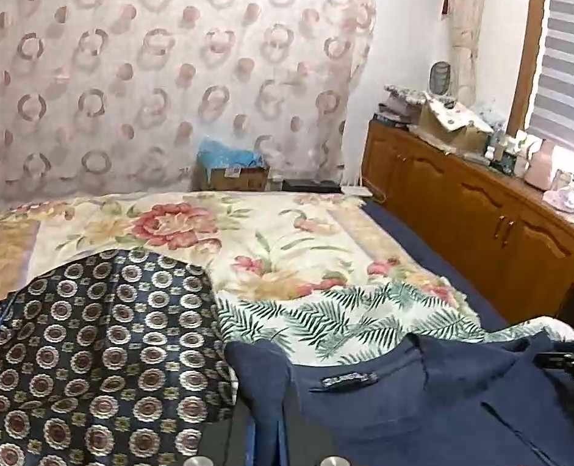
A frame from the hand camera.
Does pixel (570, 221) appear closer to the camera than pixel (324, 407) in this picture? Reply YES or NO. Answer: NO
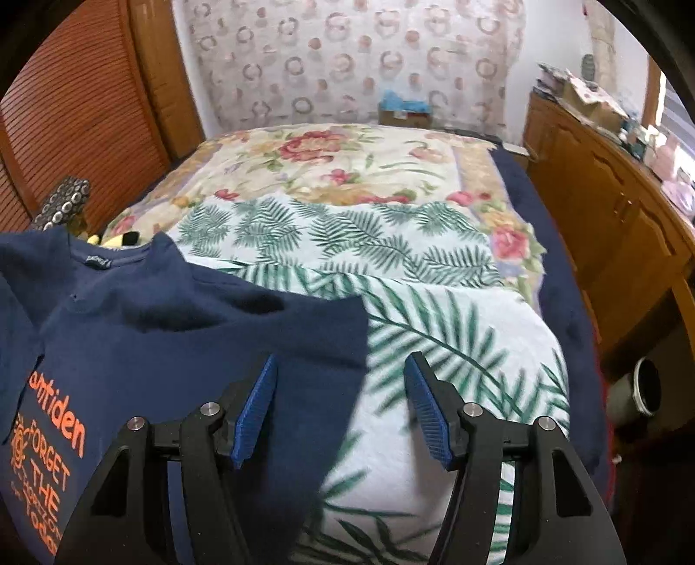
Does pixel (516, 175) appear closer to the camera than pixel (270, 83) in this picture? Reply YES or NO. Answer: YES
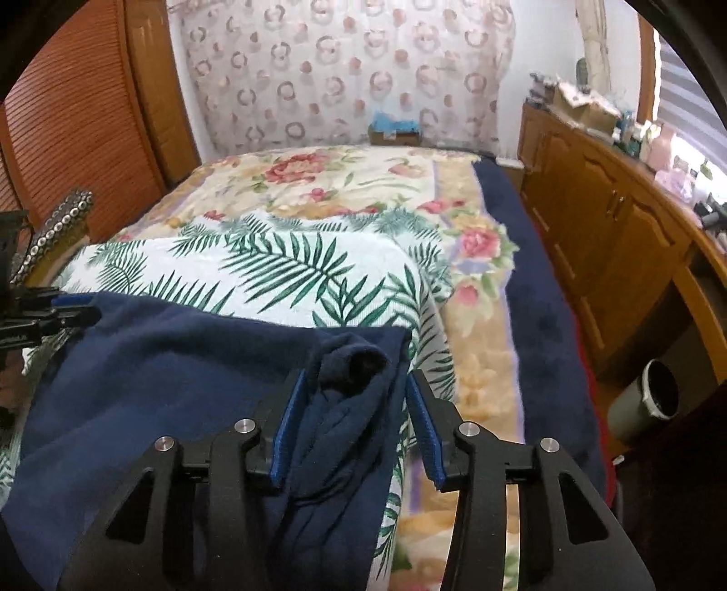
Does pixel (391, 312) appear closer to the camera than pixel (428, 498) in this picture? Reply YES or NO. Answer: YES
